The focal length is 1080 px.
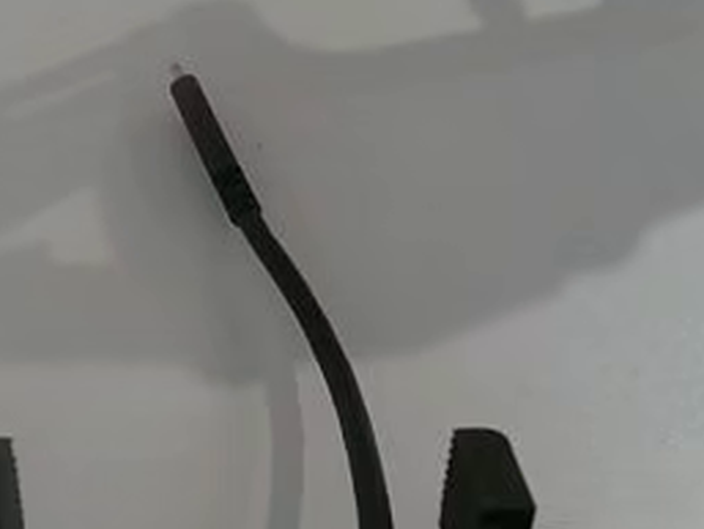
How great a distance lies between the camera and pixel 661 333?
11.00 inches

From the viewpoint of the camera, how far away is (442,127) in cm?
31.1

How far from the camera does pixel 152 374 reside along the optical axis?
0.256 m

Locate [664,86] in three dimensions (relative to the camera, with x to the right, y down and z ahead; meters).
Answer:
(0.086, -0.049, 0.328)

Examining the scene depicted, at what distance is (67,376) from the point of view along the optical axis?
9.93 inches

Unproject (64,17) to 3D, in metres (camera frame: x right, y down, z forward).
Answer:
(-0.086, -0.073, 0.324)

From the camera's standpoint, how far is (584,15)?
34.2 centimetres

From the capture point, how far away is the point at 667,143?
1.035 ft

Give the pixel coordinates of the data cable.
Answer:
[360, 470]

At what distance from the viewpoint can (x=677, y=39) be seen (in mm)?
340

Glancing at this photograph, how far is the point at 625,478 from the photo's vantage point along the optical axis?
0.255 m
